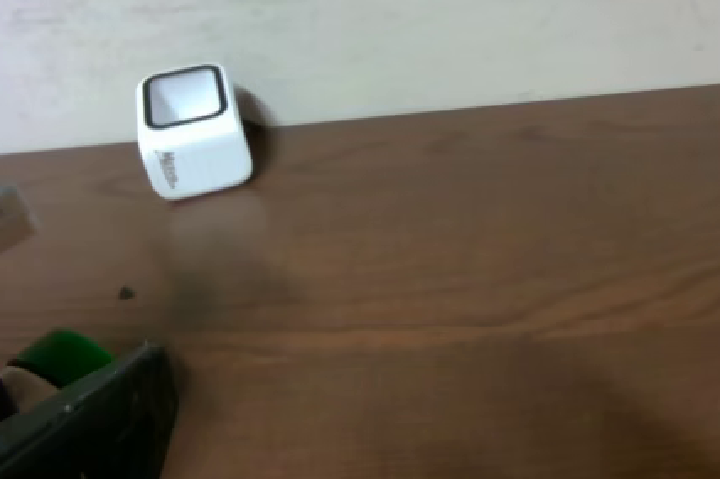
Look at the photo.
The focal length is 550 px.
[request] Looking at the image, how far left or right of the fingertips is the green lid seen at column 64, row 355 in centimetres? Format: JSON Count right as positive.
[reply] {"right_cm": -17.7}
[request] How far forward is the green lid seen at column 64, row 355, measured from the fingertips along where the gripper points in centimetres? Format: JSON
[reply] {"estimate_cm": 12.4}
